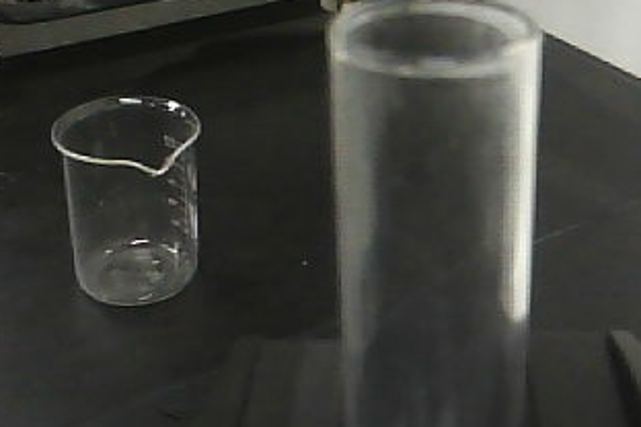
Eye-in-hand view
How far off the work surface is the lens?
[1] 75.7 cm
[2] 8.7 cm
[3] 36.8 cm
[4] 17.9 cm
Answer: 3
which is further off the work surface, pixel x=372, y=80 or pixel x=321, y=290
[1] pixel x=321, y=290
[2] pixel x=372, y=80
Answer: 2
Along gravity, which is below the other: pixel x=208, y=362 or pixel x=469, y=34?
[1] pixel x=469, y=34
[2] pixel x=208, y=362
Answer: 2
